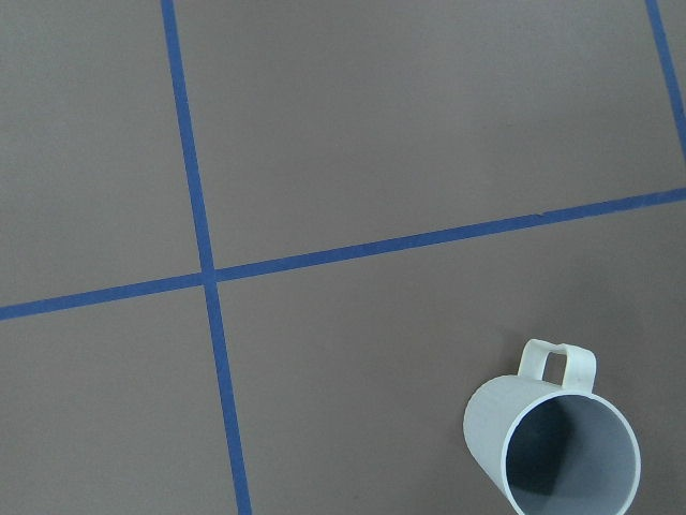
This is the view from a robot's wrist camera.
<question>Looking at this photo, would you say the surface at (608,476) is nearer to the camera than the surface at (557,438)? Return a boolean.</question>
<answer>True</answer>
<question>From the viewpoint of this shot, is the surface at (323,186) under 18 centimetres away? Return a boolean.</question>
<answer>False</answer>
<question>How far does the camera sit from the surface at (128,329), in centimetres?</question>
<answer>The camera is 38.0 centimetres from the surface at (128,329).</answer>
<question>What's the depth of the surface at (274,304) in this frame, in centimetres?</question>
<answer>The camera is 38.5 centimetres from the surface at (274,304).</answer>
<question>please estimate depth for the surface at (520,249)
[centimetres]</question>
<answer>Depth: 39.5 centimetres.</answer>
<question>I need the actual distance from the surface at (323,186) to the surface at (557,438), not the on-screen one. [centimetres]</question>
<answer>Around 25.9 centimetres, point to point.</answer>
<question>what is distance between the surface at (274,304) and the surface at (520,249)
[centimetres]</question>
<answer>approx 19.8 centimetres</answer>
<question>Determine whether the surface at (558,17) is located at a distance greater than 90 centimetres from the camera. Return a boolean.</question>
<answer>False</answer>
